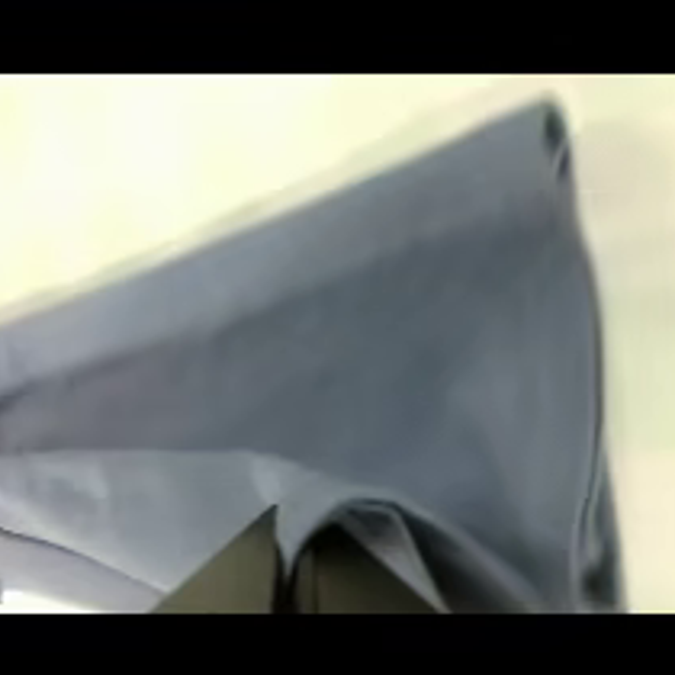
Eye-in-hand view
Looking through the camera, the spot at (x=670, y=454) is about 19.9cm away.
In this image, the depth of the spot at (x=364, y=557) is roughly 15.6cm.
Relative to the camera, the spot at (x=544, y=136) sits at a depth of 21.0cm.
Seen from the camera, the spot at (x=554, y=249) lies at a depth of 21.3cm.
